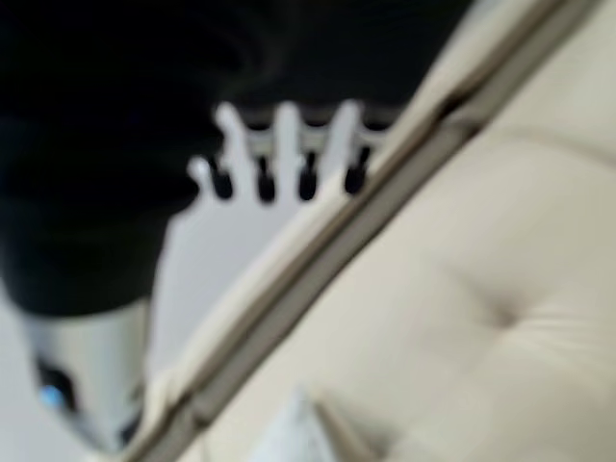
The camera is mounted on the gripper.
The estimated distance from the surface at <397, 13> to the surface at <423, 57> is 1.1 centimeters.
The surface at <60, 302> is at a depth of 9.3 centimeters.
Looking at the surface at <372, 64> and the surface at <51, 317>, what sits nearer the lens is the surface at <372, 64>.
The Euclidean distance from the surface at <91, 374> to the surface at <51, 317> measures 3.2 centimeters.
Of the two, the surface at <91, 374> and the surface at <423, 57>, the one nearest the camera is the surface at <423, 57>.
The actual distance between the surface at <372, 64> and the surface at <60, 302> is close to 11.0 centimeters.
In this image, the depth of the surface at <397, 13> is roughly 6.6 centimeters.
The surface at <361, 37> sits 6.4 centimeters from the camera.
